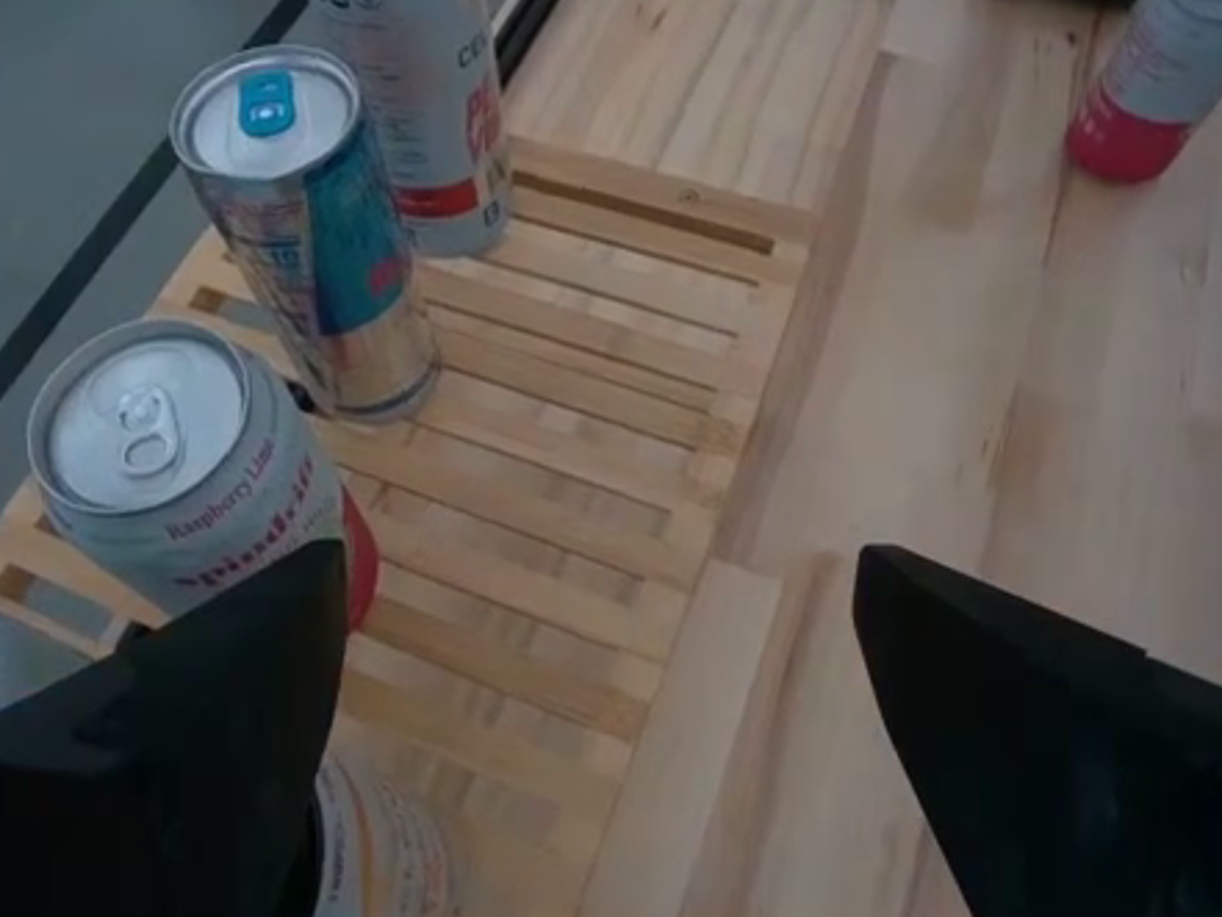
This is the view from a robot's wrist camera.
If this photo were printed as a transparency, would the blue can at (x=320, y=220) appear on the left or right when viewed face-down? right
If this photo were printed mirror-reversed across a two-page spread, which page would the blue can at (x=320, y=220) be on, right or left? right
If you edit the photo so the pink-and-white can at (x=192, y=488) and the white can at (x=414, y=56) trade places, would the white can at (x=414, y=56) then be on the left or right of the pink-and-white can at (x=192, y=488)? left
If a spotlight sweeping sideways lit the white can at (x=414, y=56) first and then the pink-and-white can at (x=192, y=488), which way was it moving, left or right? left
